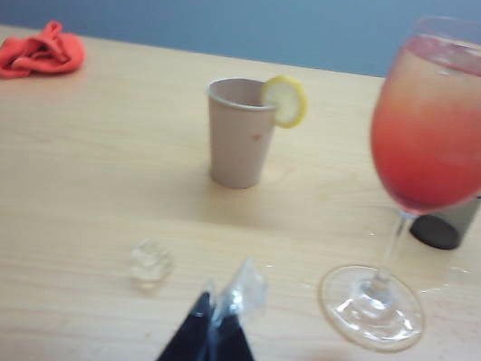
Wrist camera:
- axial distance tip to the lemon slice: 27.6 centimetres.
